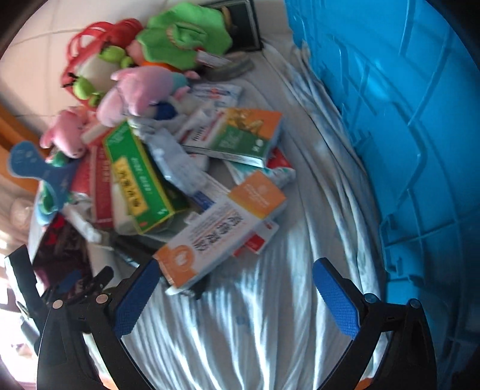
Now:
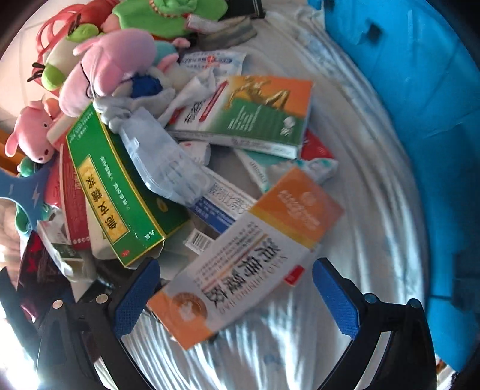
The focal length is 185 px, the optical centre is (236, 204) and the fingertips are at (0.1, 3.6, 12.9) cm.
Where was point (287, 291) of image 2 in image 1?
[255, 262]
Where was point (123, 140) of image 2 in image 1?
[150, 148]
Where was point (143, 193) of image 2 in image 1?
[162, 184]
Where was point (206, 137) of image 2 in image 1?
[205, 152]
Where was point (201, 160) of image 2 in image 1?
[201, 167]
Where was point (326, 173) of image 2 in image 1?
[285, 178]
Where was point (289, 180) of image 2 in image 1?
[252, 178]
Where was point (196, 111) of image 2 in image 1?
[200, 133]
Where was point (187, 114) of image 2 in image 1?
[194, 135]
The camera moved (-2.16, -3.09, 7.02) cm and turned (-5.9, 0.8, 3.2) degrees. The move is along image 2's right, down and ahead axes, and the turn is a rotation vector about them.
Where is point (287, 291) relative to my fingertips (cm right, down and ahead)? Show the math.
In image 1: (255, 262)
Lens distortion: too large to triangulate
Depth: about 13.7 cm
Right of the camera: about 4.2 cm
Down from the camera: about 7.1 cm
From the fingertips = (right, down, depth) - fingertips = (4.2, 7.1, 13.7) - (0.1, 3.6, 12.9) = (4.1, 3.5, 0.8) cm
Between the fingers? no
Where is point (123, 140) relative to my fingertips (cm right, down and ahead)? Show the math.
In image 1: (150, 148)
Lens distortion: too large to triangulate
Depth: about 11.9 cm
Right of the camera: about -8.8 cm
Down from the camera: about -5.1 cm
From the fingertips = (right, down, depth) - fingertips = (-8.8, -5.1, 11.9) - (0.1, 3.6, 12.9) = (-8.9, -8.7, -1.0) cm
Between the fingers? no
